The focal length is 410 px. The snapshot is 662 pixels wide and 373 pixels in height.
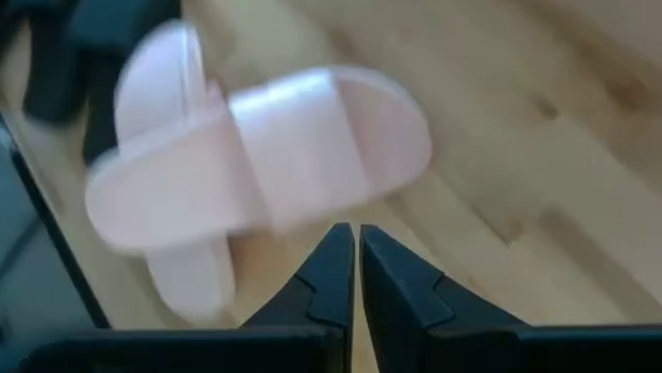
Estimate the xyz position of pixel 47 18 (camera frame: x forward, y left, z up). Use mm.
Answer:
(418, 300, 178)

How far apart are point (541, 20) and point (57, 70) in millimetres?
474

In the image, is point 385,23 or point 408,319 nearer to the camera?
point 408,319

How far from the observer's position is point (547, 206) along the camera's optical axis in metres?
0.274

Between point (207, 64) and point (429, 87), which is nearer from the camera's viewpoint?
point (429, 87)

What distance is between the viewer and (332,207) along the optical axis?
0.276m

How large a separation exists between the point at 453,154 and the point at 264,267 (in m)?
0.188

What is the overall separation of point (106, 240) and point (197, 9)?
0.245 m

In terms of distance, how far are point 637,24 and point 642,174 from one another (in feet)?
0.313

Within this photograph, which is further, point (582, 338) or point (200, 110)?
point (200, 110)

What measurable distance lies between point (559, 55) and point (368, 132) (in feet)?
0.455

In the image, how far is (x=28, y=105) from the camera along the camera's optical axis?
1.498ft

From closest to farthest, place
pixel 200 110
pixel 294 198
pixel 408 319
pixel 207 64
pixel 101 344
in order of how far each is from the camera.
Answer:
pixel 101 344, pixel 408 319, pixel 294 198, pixel 200 110, pixel 207 64

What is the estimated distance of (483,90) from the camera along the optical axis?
29.1 centimetres

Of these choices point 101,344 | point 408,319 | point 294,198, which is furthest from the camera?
point 294,198

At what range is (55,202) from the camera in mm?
482

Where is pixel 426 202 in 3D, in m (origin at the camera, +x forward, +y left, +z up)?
(0.306, -0.072, -0.012)

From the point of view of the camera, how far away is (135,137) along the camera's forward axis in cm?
34.3

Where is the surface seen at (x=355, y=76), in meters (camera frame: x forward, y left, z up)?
(0.286, -0.018, 0.078)

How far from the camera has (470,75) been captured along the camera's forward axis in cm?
29.4

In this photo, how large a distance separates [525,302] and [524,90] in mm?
146

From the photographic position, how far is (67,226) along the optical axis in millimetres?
471

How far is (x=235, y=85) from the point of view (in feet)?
1.246
